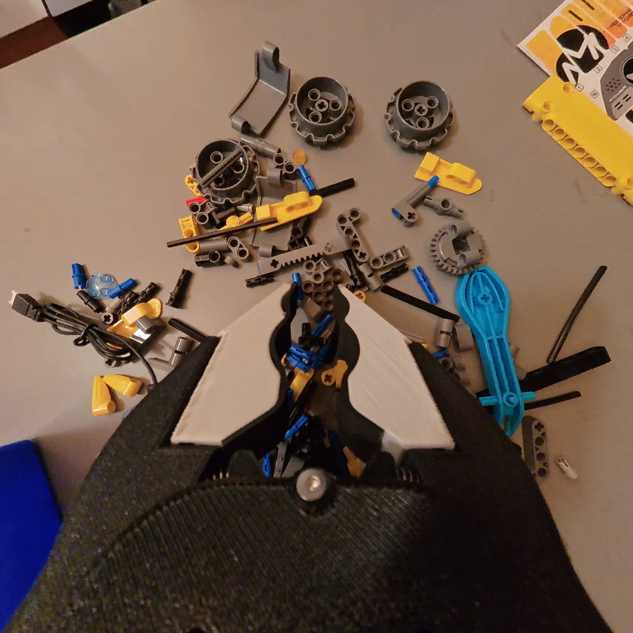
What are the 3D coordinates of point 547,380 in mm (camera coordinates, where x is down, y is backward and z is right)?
(35, -146, 127)

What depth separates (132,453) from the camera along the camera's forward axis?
0.061 metres

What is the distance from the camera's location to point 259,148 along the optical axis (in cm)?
16.0

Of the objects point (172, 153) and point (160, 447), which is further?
point (172, 153)

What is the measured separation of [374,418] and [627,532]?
197 millimetres

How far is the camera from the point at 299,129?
16.0 cm

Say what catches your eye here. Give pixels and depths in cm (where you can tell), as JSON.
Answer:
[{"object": "toothed rack", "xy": [298, 258], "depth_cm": 14.9}, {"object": "yellow beam", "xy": [582, 137], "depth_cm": 15.4}, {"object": "black cable", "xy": [78, 328]}, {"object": "gear", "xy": [457, 250]}, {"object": "sticker sheet", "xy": [582, 34], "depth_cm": 16.6}, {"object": "grey table", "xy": [103, 137], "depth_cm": 16.9}]

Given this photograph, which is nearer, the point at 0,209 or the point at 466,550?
the point at 466,550

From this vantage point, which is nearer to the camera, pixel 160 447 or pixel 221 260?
pixel 160 447

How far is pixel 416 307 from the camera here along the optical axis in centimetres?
15.6

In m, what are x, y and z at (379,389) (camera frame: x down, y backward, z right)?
(0.021, -0.077, 0.018)

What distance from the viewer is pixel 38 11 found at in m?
0.175

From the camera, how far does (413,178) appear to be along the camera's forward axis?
0.163 metres

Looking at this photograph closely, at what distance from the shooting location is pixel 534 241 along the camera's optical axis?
159 mm

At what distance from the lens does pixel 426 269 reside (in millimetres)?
159

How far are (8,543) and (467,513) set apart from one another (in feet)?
0.663

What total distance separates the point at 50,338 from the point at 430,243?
236 mm

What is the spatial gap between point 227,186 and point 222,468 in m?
0.150
